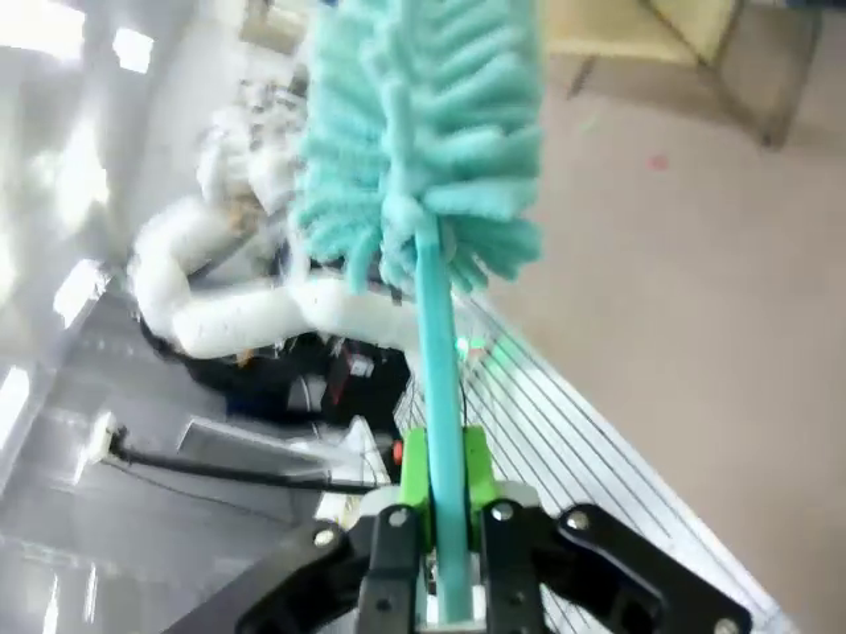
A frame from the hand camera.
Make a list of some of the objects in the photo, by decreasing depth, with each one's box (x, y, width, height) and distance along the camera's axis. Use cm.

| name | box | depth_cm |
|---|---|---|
| metal wire rack | [397, 300, 399, 334] | 82.8 |
| yellow chair | [539, 0, 282, 145] | 32.6 |

